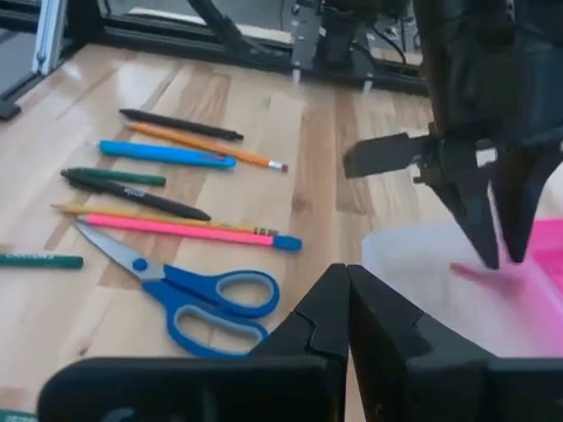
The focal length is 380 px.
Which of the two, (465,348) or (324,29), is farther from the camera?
(324,29)

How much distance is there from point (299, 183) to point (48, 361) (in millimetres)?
250

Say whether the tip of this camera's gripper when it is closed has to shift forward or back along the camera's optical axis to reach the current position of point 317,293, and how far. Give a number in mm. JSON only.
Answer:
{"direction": "back", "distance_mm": 24}

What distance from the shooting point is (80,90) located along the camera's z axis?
47.8 cm

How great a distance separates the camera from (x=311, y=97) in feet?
1.737

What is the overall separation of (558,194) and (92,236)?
0.496 metres

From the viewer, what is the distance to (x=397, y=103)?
0.547m

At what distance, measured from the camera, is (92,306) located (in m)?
0.272

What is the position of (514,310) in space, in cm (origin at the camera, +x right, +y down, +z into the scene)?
(18.8, 8.0, 29.3)

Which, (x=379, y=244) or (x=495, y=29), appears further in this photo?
(x=379, y=244)

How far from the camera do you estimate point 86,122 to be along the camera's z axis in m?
0.429

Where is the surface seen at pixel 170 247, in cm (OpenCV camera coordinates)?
(-8.9, 3.0, 31.5)

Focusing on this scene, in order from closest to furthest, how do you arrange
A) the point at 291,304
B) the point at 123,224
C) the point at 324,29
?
the point at 291,304
the point at 123,224
the point at 324,29

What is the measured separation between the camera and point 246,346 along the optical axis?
10.12 inches

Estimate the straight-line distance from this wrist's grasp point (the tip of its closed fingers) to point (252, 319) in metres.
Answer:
0.176

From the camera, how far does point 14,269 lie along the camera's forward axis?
28.8 centimetres

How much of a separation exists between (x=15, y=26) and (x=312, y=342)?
703 millimetres

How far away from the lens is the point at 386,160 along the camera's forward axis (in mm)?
216

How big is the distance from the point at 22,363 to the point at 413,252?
28.3 cm

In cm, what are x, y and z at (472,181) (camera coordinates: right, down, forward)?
(11.7, -1.8, 22.7)

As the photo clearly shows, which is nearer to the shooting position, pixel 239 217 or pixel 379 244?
pixel 379 244

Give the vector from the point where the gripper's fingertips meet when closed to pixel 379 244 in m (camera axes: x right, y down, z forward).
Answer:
(0.061, 0.008, 0.196)

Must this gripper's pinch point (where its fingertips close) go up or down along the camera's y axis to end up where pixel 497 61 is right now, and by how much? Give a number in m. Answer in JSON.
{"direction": "up", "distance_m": 0.099}

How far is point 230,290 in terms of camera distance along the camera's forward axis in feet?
0.950

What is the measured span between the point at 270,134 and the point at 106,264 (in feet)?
0.770

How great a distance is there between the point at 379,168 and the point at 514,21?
115 millimetres

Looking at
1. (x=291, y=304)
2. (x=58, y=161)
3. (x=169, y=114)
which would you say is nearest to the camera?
(x=291, y=304)
